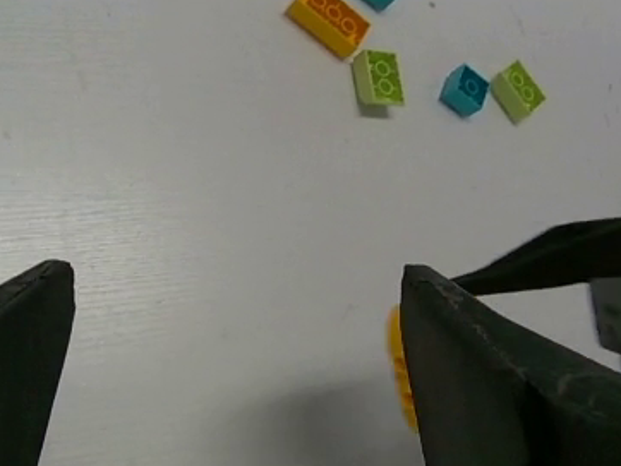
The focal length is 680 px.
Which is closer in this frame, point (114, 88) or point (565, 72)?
point (114, 88)

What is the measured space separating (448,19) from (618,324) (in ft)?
1.354

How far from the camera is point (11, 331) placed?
111 mm

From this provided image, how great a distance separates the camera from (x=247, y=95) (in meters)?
0.506

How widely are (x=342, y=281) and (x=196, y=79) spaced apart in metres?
0.184

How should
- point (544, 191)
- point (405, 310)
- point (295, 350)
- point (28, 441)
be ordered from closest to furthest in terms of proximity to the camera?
point (28, 441) < point (405, 310) < point (295, 350) < point (544, 191)

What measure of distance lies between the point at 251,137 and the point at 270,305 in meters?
0.125

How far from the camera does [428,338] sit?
126 mm

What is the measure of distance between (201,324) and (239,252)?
58 millimetres

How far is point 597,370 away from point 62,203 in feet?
1.254

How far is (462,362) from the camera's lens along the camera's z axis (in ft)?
0.346

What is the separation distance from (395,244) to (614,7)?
1.485 feet

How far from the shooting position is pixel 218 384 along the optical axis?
17.30 inches

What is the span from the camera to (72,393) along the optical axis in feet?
1.294

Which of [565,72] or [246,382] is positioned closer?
[246,382]

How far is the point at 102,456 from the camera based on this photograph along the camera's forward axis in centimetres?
39.4

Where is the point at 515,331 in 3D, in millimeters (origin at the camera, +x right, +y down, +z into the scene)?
(31, 15, 105)

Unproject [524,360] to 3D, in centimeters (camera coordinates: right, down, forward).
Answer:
(2.8, 1.7, 9.3)

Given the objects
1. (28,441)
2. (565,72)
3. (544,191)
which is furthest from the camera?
(565,72)

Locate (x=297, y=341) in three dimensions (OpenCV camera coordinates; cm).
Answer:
(-1.0, 7.5, 47.5)

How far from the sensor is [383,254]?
530 millimetres

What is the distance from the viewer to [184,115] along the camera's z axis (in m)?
0.476

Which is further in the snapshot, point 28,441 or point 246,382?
point 246,382
